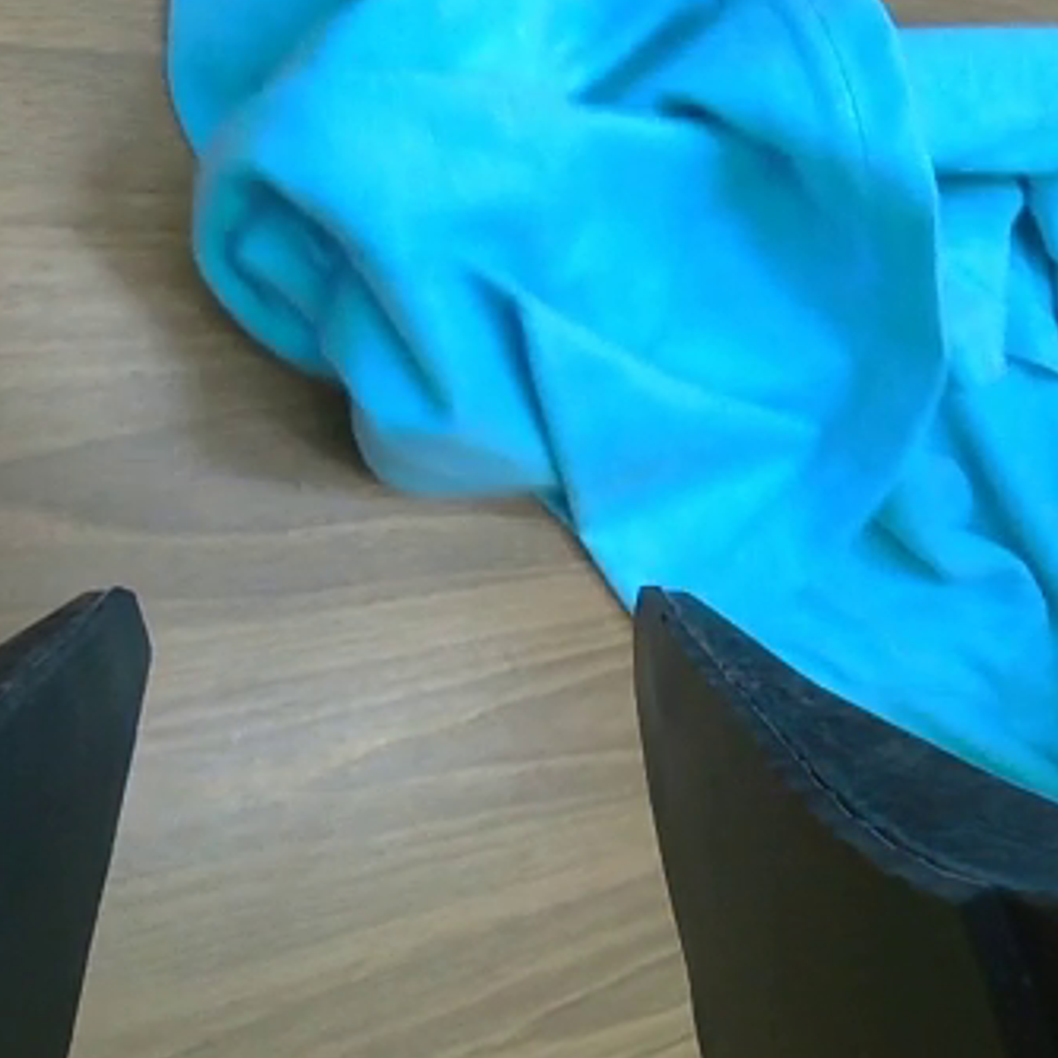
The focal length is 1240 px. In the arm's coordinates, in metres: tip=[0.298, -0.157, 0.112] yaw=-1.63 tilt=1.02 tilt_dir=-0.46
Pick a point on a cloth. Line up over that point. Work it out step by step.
Cloth: pixel (796, 286)
Going straight down, the gripper lands at: (120, 574)
Error right in the picture ≈ 0.135 m
Error up in the picture ≈ 0.059 m
Picture right, in the arm's axes = (cos(yaw), sin(yaw)) = (cos(-1.63), sin(-1.63)) = (-0.059, -0.998)
Picture up, in the arm's axes = (-sin(yaw), cos(yaw)) = (0.998, -0.059)
Move = error right × picture right + error up × picture up = 0.135 × (-0.059, -0.998) + 0.059 × (0.998, -0.059) = (0.051, -0.138) m
Goal = tip + move = (0.298, -0.157) + (0.051, -0.138) = (0.349, -0.295) m
Distance to move = √(0.051² + (-0.138)²) = 0.147 m
Already lined up (within 0.02 m)? 0.147 ≥ 0.02, so no
